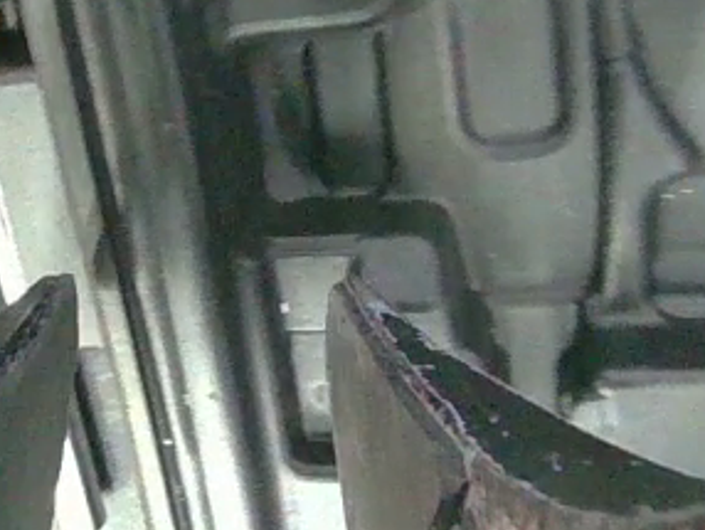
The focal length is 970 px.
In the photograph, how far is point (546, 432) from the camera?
90mm

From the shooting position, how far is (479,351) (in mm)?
163

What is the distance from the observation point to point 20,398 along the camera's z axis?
10.1cm

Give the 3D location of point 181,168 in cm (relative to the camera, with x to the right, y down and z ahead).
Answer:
(-2.7, -1.5, 14.7)

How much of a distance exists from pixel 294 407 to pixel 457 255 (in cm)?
4.0

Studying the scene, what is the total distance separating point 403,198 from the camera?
0.524 feet

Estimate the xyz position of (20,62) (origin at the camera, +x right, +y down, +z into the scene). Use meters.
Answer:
(-0.054, -0.033, 0.149)

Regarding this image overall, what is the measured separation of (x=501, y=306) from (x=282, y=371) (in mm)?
39

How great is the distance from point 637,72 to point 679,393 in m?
0.049

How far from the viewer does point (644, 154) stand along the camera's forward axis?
0.156m

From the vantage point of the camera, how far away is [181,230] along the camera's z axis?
15.2 cm

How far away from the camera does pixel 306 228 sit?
15.9 centimetres

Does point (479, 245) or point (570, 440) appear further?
point (479, 245)

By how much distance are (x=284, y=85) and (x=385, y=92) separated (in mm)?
16

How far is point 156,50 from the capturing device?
0.456 feet

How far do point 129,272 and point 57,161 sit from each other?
2.1cm

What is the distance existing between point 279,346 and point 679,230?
0.067m

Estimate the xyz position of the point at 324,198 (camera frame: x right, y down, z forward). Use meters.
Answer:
(-0.005, -0.011, 0.161)

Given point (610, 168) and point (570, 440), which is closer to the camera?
point (570, 440)

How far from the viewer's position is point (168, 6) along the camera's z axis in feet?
0.451

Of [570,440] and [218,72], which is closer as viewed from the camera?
[570,440]
